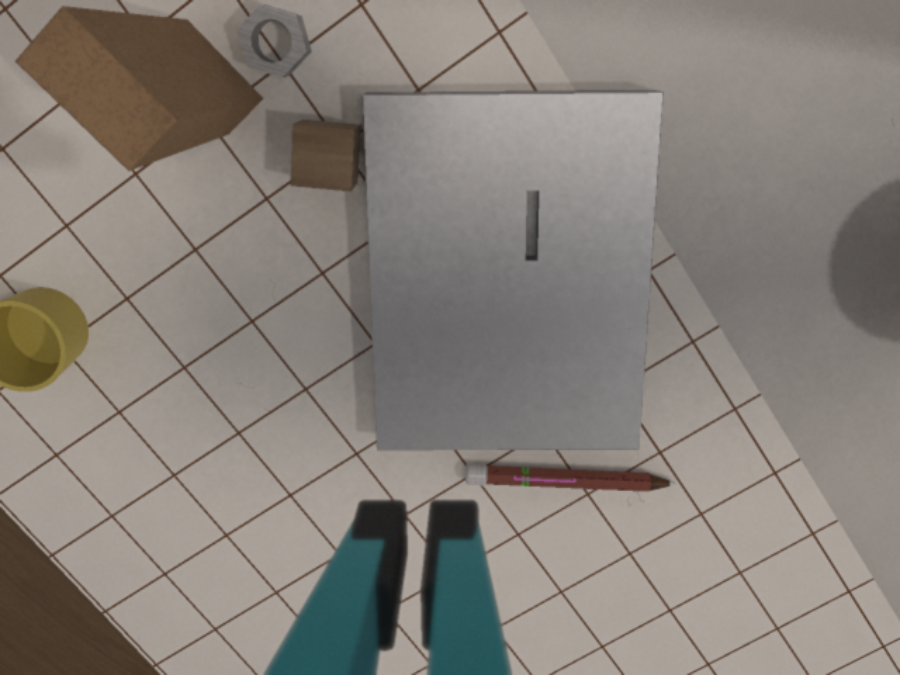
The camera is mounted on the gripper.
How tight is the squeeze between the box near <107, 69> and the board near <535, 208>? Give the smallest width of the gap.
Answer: 45 mm
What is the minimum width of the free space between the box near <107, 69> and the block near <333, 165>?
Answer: 19 mm
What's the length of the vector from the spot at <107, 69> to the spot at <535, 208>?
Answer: 187 mm
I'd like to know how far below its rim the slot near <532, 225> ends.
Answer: 10 mm
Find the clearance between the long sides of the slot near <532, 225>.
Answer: 5 mm
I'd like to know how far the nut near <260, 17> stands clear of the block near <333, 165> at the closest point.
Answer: 19 mm
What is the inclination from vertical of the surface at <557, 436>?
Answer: 90 deg
